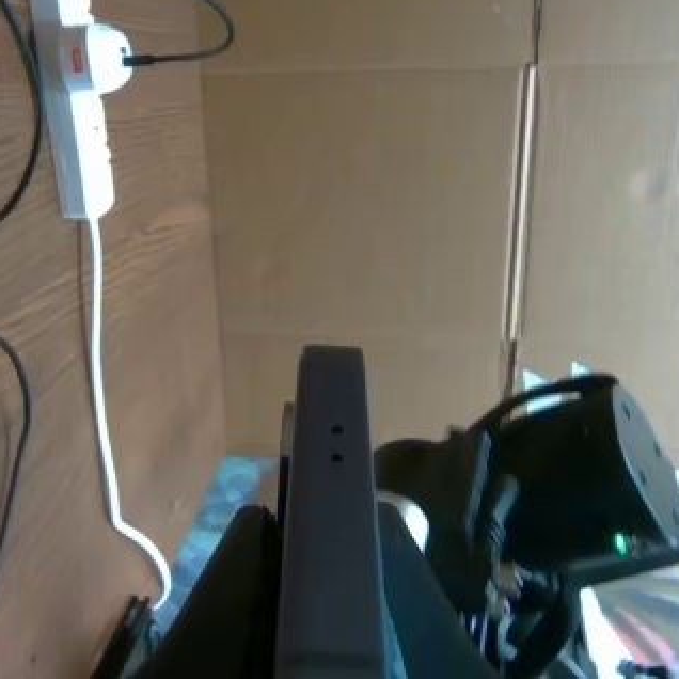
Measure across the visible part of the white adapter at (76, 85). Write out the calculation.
Physical span ≈ 6.5 cm
Edge pixels: (42, 90), (127, 79)
Span in pixels = √((127 − 42)² + (90 − 79)²) = 86 px
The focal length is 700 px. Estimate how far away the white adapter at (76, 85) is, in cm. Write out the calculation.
Depth = focal length × physical span / span in pixels = 700 × 6.5 / 86 = 52.9 cm
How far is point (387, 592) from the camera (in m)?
0.07
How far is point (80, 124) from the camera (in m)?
0.55
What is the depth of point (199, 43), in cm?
93.2
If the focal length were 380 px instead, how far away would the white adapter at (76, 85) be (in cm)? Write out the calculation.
Depth = focal length × physical span / span in pixels = 380 × 6.5 / 86 = 28.7 cm
